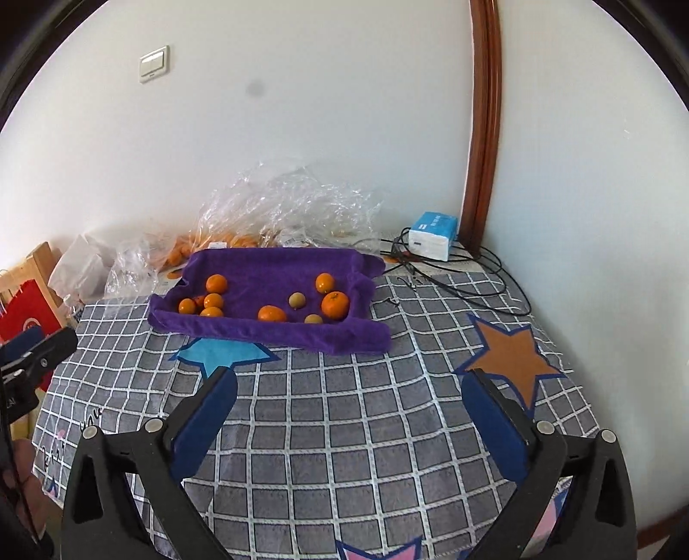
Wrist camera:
Of the surface at (x=398, y=505) and the surface at (x=411, y=290), the one sitting further away is the surface at (x=411, y=290).
Of the surface at (x=123, y=241) and the surface at (x=280, y=351), the one farther from the camera is the surface at (x=123, y=241).
The surface at (x=227, y=169) sits 53.0cm from the camera.
The distance between the lens and the surface at (x=262, y=467) is 21.8cm.
